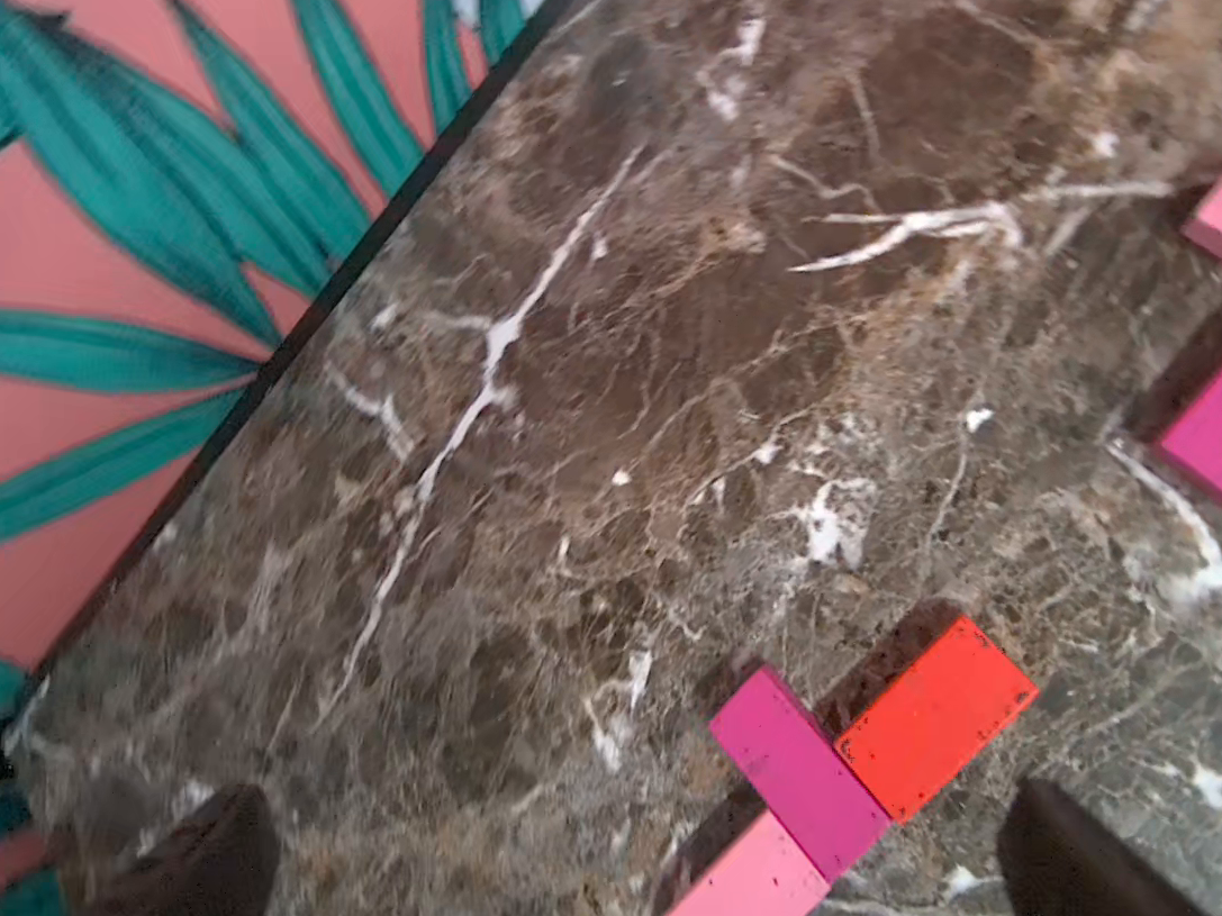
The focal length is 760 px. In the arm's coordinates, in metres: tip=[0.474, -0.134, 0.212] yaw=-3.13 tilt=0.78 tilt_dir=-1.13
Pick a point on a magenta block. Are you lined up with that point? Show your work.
Magenta block: pixel (768, 731)
Going straight down, the gripper lands at: (842, 665)
Gap right in the picture ≈ -0.024 m
Gap up in the picture ≈ -0.020 m
Picture right, in the arm's axes = (cos(yaw), sin(yaw)) = (cos(-3.13), sin(-3.13)) = (-1.000, -0.012)
Picture up, in the arm's axes = (-sin(yaw), cos(yaw)) = (0.012, -1.000)
Move = gap right × picture right + gap up × picture up = -0.024 × (-1.000, -0.012) + (-0.020) × (0.012, -1.000) = (0.024, 0.020) m
New position = tip + move = (0.474, -0.134) + (0.024, 0.020) = (0.498, -0.114) m
Length of the move = √(0.024² + 0.020²) = 0.031 m
Lined up (within 0.02 m)? 0.031 ≥ 0.02, so no
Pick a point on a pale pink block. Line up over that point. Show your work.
Pale pink block: pixel (760, 885)
Going straight down, the gripper lands at: (842, 665)
Gap right in the picture ≈ -0.030 m
Gap up in the picture ≈ -0.067 m
Picture right, in the arm's axes = (cos(yaw), sin(yaw)) = (cos(-3.13), sin(-3.13)) = (-1.000, -0.012)
Picture up, in the arm's axes = (-sin(yaw), cos(yaw)) = (0.012, -1.000)
Move = gap right × picture right + gap up × picture up = -0.030 × (-1.000, -0.012) + (-0.067) × (0.012, -1.000) = (0.029, 0.067) m
New position = tip + move = (0.474, -0.134) + (0.029, 0.067) = (0.503, -0.067) m
Length of the move = √(0.029² + 0.067²) = 0.073 m
Already lined up (within 0.02 m)? 0.073 ≥ 0.02, so no
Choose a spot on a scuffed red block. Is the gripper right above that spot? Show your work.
Scuffed red block: pixel (962, 692)
Going straight down, the gripper lands at: (842, 665)
Gap right in the picture ≈ 0.039 m
Gap up in the picture ≈ -0.005 m
Picture right, in the arm's axes = (cos(yaw), sin(yaw)) = (cos(-3.13), sin(-3.13)) = (-1.000, -0.012)
Picture up, in the arm's axes = (-sin(yaw), cos(yaw)) = (0.012, -1.000)
Move = gap right × picture right + gap up × picture up = 0.039 × (-1.000, -0.012) + (-0.005) × (0.012, -1.000) = (-0.039, 0.005) m
New position = tip + move = (0.474, -0.134) + (-0.039, 0.005) = (0.435, -0.129) m
Length of the move = √((-0.039)² + 0.005²) = 0.039 m
Lined up (within 0.02 m)? 0.039 ≥ 0.02, so no
